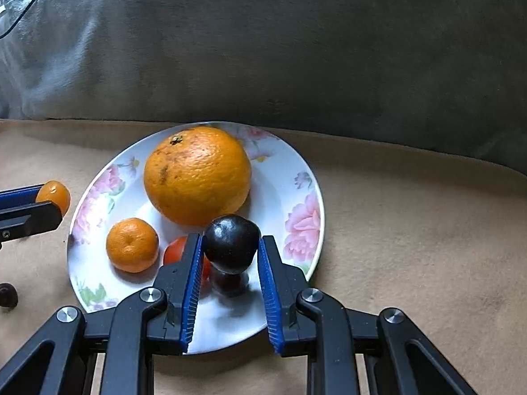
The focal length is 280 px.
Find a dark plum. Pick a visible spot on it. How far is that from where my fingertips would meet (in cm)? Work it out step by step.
Where the fingertips would meet: at (229, 249), depth: about 12.9 cm
Dark plum: at (232, 243), depth: about 11.6 cm
Forward = object depth - fingertip depth = 11.6 - 12.9 = -1.3 cm
Right of the fingertips: about 0.1 cm
Down from the fingertips: about -0.6 cm
Distance = sqrt(forward^2 + right^2 + down^2) = sqrt((-1.3)^2 + 0.1^2 + (-0.6)^2) = 1.4 cm
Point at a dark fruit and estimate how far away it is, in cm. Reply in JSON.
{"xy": [5, 295], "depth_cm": 16.4}
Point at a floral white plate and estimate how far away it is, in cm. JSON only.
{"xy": [287, 177], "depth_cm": 18.4}
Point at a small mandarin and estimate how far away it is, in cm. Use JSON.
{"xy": [131, 245], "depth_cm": 16.2}
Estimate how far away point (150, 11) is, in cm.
16.8
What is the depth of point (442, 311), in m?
0.116
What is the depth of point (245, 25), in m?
0.164
